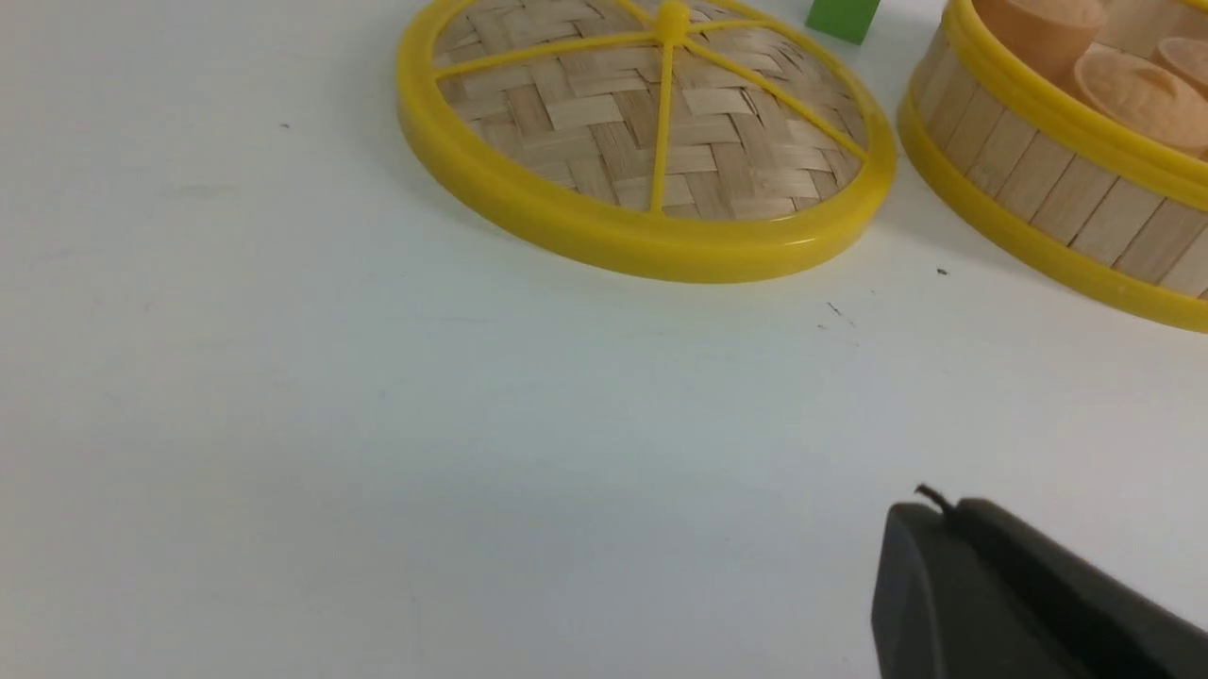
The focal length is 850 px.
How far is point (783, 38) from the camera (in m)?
0.41
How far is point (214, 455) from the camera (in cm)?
22.5
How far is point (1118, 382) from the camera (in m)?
0.32
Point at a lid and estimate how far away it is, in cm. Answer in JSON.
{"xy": [651, 141], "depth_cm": 32.5}
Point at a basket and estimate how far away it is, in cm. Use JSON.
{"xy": [1038, 188], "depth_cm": 35.2}
